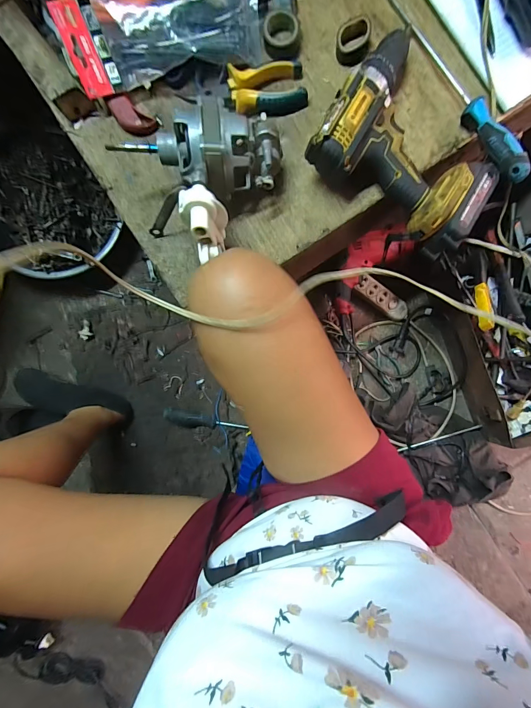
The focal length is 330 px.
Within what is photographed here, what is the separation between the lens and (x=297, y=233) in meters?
0.456

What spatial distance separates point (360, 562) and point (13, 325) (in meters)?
0.936

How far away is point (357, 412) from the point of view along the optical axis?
1.333 ft

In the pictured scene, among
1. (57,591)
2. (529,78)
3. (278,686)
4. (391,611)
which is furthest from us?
(529,78)

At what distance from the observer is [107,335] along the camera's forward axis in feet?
2.673

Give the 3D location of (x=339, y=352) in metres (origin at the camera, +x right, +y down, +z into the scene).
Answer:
(0.176, 0.007, 0.737)

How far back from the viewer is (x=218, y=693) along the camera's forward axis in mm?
166

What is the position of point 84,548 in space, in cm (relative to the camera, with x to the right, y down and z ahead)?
(-20.1, 22.6, 38.3)

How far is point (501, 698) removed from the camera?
0.423 ft

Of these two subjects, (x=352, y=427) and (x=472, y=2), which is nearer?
(x=352, y=427)

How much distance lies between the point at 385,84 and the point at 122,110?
32.7 cm

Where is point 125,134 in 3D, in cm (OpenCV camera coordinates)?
(-17.6, -28.0, 49.8)

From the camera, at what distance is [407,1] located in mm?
455

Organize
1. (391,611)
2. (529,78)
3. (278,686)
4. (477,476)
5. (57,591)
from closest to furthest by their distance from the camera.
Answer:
(278,686), (391,611), (57,591), (529,78), (477,476)

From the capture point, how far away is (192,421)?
748mm

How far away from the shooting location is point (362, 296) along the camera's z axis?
28.97 inches

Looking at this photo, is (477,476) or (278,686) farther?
(477,476)

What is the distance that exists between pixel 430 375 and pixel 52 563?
2.360 feet

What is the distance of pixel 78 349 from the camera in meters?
0.824

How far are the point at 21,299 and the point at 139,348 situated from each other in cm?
29.5

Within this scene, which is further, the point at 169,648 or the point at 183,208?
the point at 183,208

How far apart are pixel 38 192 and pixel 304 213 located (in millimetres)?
535

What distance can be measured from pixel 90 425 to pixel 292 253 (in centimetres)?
47.0
